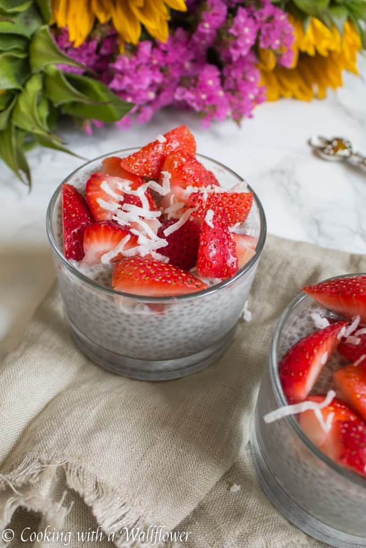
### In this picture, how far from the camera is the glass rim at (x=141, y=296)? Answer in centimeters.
32.4cm

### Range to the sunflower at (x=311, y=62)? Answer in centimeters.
51.4cm

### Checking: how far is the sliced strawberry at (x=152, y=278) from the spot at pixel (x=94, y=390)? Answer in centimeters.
6.0cm

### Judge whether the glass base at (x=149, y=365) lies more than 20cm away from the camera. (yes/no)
yes

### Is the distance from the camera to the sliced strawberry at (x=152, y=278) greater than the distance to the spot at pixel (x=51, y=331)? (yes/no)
no

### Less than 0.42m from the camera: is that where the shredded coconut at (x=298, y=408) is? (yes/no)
yes

